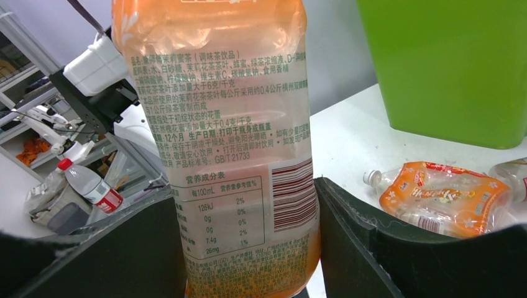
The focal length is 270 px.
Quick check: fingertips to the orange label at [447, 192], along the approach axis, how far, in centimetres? About 11.6 centimetres, forward only.
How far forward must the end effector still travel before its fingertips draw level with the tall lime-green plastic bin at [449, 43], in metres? About 0.289 metres, forward only.
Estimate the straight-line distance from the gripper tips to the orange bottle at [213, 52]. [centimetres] Around 8.4 centimetres, I'd say.
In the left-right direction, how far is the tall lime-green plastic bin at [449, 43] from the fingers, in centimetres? 28.0 centimetres to the right or so.
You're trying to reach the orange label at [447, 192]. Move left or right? Going by the photo, right.
